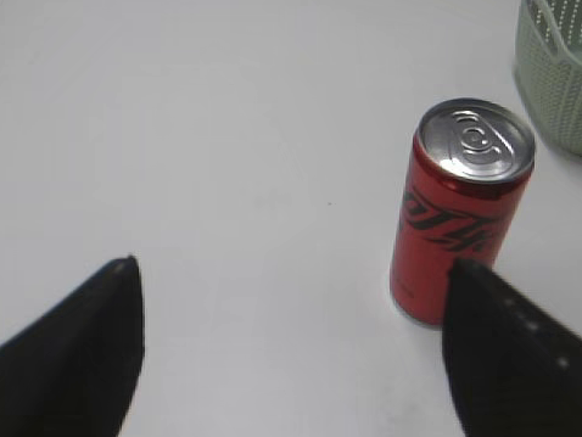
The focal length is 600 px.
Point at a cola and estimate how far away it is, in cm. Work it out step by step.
Location: (457, 213)
Opposite edges: (404, 190), (505, 234)
Size in the image = √((505 − 404)² + (234 − 190)²) = 110 px
Real size ≈ 5.2 cm
Distance = focal length × real size / size in the image = 600 × 5.2 / 110 = 28.4 cm
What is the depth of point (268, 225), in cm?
41.5
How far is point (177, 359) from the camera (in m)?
0.349
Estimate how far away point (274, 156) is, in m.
0.460
